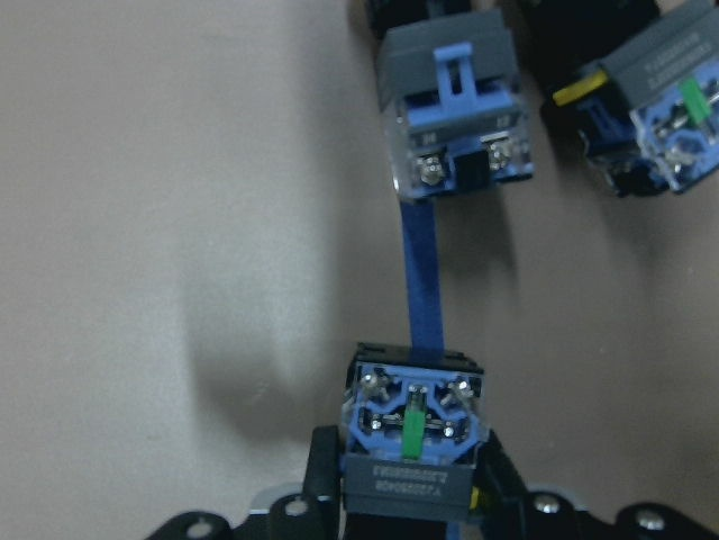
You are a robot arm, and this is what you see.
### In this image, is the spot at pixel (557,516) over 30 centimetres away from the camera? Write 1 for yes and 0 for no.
0

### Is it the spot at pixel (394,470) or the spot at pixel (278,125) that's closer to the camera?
The spot at pixel (394,470).

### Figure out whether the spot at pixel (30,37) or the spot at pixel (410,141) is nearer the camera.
The spot at pixel (410,141).

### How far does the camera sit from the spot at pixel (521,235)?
15.8 centimetres.

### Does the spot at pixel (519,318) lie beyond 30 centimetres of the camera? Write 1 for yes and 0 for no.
0

